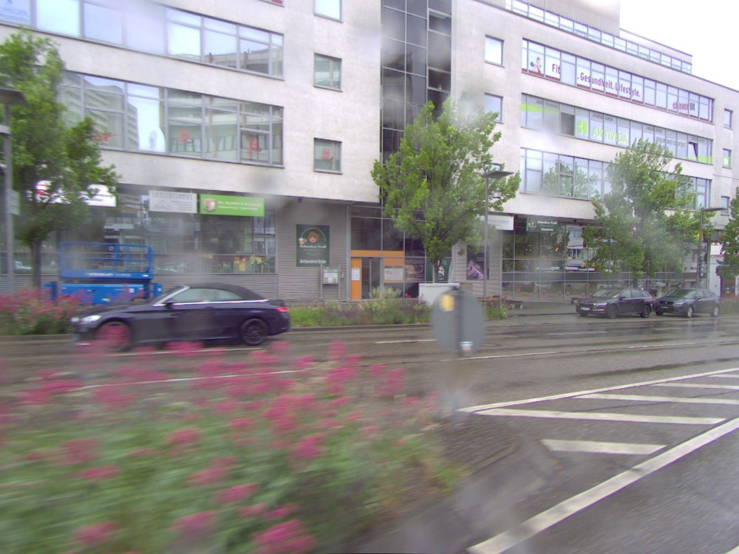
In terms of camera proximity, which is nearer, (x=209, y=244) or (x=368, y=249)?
(x=209, y=244)

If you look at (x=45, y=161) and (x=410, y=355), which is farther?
(x=45, y=161)

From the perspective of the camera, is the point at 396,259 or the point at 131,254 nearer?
the point at 131,254

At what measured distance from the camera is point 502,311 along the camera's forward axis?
2065cm

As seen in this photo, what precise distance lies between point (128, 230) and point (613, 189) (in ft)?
96.9

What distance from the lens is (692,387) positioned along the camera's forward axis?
6.58 metres

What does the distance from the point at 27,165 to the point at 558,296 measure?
3263 cm

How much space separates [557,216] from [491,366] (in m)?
30.5

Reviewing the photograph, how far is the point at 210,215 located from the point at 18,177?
880 centimetres

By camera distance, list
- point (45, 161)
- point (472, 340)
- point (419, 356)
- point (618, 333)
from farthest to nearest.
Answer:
1. point (45, 161)
2. point (618, 333)
3. point (419, 356)
4. point (472, 340)

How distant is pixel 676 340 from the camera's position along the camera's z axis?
1228cm

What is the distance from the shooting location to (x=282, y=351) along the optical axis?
9084 mm

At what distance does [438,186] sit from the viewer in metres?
23.4

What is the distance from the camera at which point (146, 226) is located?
72.9 ft

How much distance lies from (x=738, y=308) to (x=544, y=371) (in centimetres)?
2841

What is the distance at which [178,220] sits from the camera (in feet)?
75.0

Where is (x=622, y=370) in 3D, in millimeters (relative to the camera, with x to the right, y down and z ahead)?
(4273, 1517, 7583)

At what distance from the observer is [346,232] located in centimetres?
2681

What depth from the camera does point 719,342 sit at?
39.4 feet

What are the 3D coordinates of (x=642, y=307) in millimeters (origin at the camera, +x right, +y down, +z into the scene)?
(14088, 1510, 23227)

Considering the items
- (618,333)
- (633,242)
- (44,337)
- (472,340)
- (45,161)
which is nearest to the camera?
(472,340)

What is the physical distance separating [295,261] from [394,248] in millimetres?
6408

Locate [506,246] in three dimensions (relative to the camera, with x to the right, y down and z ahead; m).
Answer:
(11.84, -2.56, 39.18)
